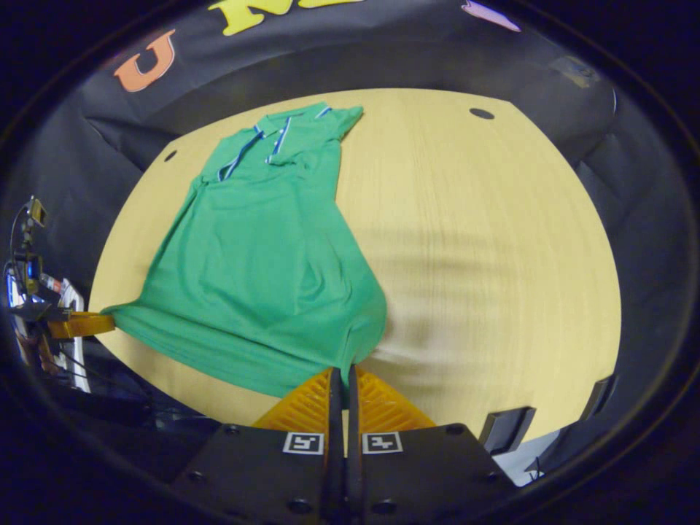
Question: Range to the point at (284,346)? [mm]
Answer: 195

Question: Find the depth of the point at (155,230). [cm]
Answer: 33.3

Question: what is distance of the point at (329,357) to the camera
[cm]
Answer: 18.1

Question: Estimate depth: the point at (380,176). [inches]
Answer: 11.1

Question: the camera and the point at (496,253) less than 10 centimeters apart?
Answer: no

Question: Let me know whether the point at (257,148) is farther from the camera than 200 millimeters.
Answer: yes

